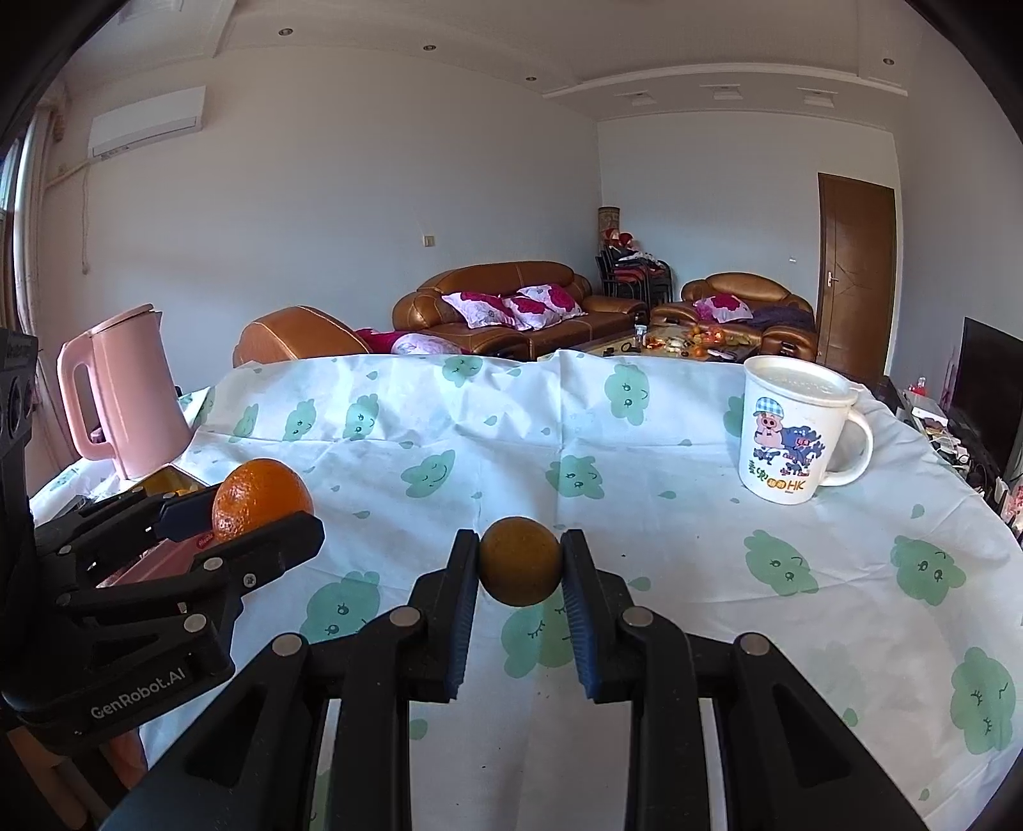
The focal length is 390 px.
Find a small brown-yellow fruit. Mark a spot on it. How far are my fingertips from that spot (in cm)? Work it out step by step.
Where the fingertips would meet: pixel (519, 548), depth ≈ 12.9 cm
Small brown-yellow fruit: pixel (520, 560), depth ≈ 10.5 cm
Ahead = object depth − fingertip depth = 10.5 − 12.9 = -2.4 cm
Right of the fingertips ≈ 0.0 cm
Down from the fingertips ≈ -0.3 cm
Distance = √(ahead² + right² + down²) = √((-2.4)² + 0.0² + (-0.3)²) = 2.4 cm
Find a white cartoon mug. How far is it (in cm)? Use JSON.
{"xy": [790, 438], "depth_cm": 22.9}
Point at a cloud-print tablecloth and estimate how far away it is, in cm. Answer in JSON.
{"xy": [448, 461], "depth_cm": 34.1}
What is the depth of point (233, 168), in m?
1.48
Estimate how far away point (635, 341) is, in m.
1.92
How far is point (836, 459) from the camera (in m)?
0.24
